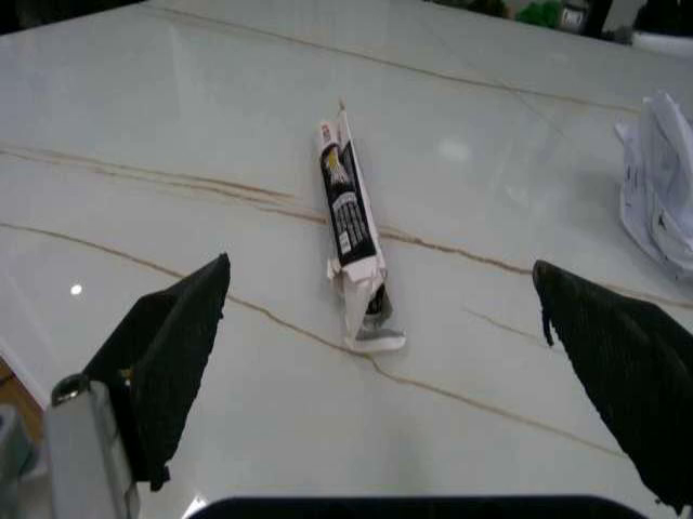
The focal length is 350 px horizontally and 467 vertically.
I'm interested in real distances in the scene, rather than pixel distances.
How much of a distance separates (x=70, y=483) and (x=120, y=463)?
11 millimetres

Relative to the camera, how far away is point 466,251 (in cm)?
25.8

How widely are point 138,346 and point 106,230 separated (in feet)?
0.743

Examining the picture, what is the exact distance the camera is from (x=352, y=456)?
0.167 metres

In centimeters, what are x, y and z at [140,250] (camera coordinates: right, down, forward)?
(-14.5, -0.5, 24.8)

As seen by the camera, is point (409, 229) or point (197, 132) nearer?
point (409, 229)

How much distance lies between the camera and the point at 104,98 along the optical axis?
39.4cm

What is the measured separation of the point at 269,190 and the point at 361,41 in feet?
1.107

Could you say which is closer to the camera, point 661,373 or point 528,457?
point 661,373

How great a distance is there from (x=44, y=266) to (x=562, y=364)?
0.334m

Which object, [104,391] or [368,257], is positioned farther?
[368,257]

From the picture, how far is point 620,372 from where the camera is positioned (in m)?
0.083

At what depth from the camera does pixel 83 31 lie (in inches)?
21.05

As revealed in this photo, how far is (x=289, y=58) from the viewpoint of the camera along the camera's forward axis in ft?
1.607

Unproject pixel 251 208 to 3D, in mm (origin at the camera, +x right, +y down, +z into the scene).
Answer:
(-74, -31, 281)

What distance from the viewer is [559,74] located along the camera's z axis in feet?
1.601

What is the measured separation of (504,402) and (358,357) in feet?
0.262

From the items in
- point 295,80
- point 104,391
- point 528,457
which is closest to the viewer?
point 104,391

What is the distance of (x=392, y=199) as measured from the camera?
29.4 cm

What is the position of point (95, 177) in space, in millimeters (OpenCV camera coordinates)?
(-215, -53, 301)

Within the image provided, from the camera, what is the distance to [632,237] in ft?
0.895

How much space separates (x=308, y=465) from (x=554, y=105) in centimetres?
43.1

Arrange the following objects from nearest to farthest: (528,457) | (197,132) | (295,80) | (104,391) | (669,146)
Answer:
(104,391) → (528,457) → (669,146) → (197,132) → (295,80)
